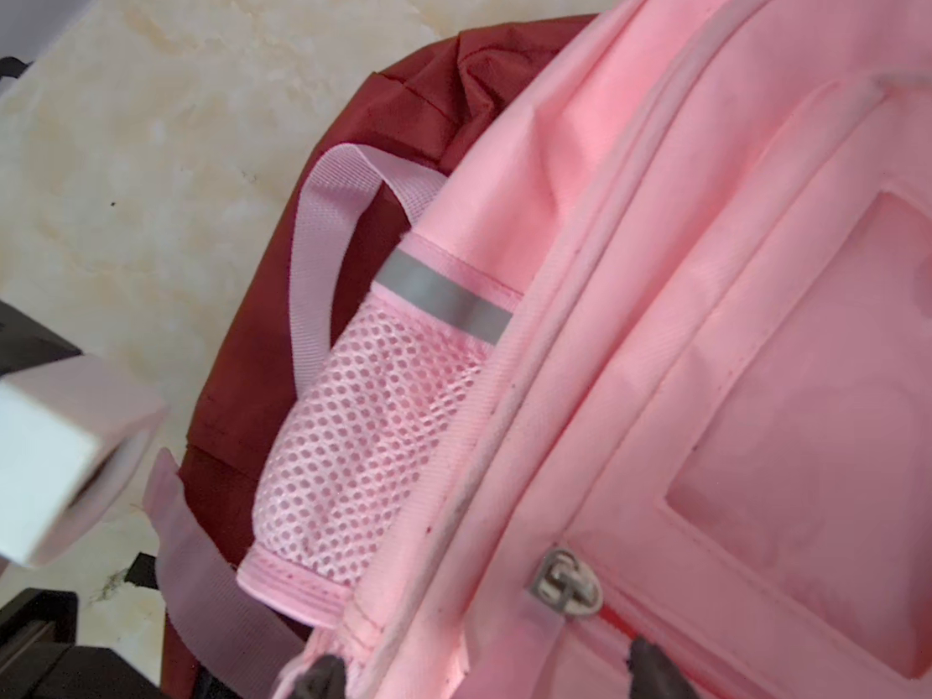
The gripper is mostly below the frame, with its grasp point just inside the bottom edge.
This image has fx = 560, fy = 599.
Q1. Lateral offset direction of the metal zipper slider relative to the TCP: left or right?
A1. right

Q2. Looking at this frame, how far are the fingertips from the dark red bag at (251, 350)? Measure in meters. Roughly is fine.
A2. approximately 0.18 meters

